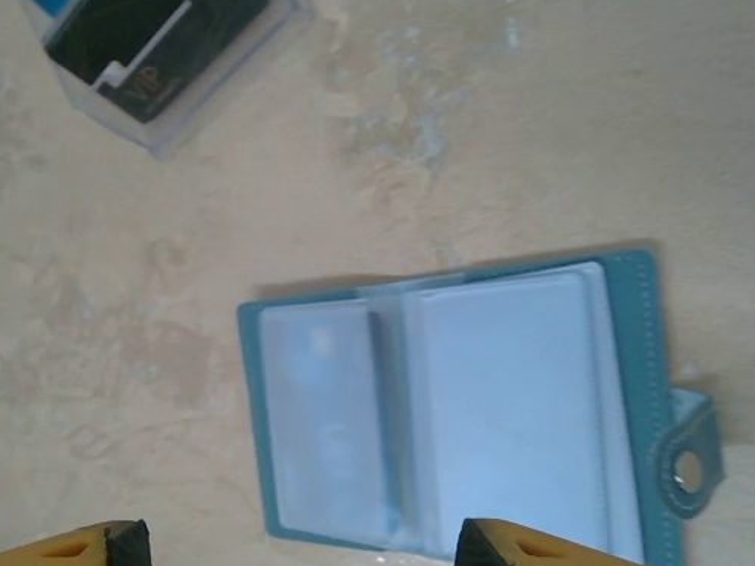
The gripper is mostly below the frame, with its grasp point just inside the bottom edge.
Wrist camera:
Question: Sideways adjustment for the card holder at (504, 392) in cm?
Answer: right 6.6

Question: Would the hand remain short of the card holder at (504, 392) following a 6cm forward move along its axis? Write 1 for yes and 0 for no.
Answer: 1

